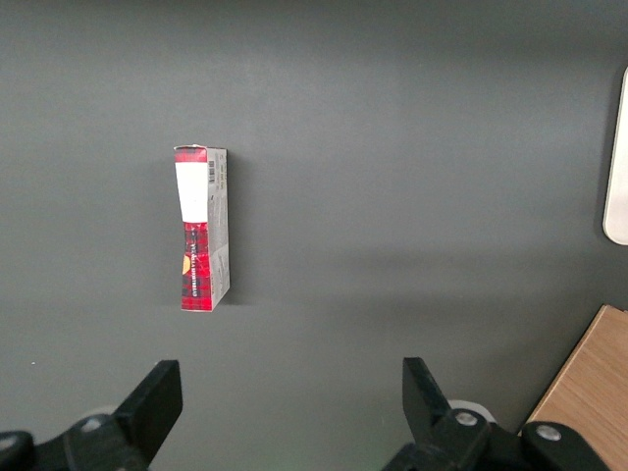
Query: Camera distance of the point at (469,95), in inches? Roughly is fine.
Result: 20
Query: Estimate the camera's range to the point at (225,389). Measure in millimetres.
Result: 606
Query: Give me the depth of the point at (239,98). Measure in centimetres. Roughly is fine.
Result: 51
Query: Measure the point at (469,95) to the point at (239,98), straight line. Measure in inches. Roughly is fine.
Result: 12
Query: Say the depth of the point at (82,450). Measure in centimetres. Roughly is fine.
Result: 9
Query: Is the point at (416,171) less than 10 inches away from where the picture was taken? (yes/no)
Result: No
